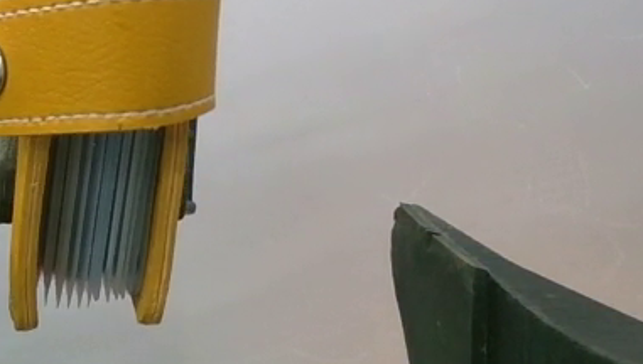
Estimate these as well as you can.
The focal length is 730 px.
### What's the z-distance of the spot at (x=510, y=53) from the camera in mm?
644

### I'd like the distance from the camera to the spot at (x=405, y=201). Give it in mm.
682

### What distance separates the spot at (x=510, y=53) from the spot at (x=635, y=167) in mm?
155

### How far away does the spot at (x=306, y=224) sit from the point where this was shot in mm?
684

